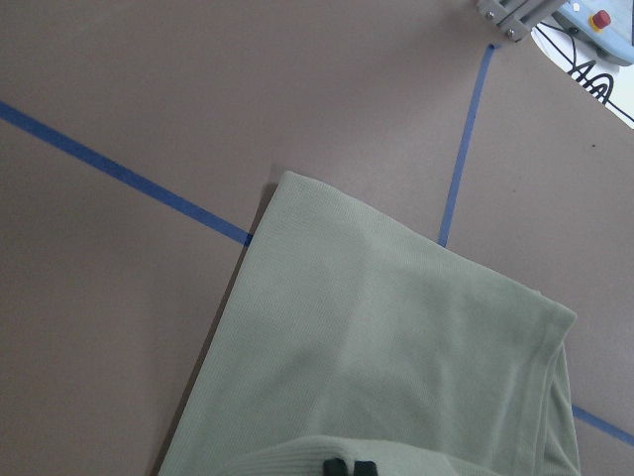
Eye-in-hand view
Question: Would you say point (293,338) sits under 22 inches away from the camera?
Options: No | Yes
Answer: Yes

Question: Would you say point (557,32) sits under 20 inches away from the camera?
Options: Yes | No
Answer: No

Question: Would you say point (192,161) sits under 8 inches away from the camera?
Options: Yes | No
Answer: No

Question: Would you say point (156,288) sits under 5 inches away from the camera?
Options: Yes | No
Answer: No

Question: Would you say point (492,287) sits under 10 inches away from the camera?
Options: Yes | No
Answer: No

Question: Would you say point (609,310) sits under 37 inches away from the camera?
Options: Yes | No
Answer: Yes

